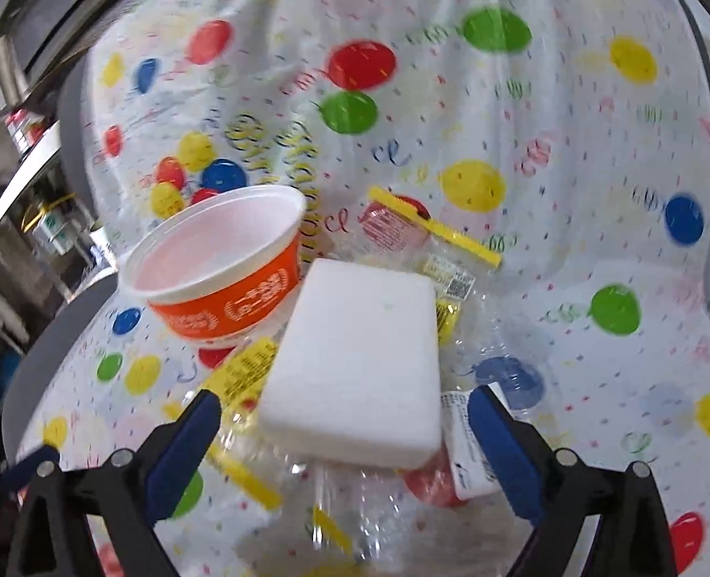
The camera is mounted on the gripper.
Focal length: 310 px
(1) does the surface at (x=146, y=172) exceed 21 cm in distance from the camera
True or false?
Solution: true
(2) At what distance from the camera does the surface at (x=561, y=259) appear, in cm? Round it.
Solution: The camera is 20 cm from the surface at (x=561, y=259).
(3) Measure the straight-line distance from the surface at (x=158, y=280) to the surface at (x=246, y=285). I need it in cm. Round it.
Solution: roughly 11 cm
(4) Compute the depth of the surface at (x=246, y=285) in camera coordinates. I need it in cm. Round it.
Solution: Depth: 17 cm.
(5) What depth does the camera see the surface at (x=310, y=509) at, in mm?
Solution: About 126 mm from the camera.
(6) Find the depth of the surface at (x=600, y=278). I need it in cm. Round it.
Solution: About 19 cm from the camera.
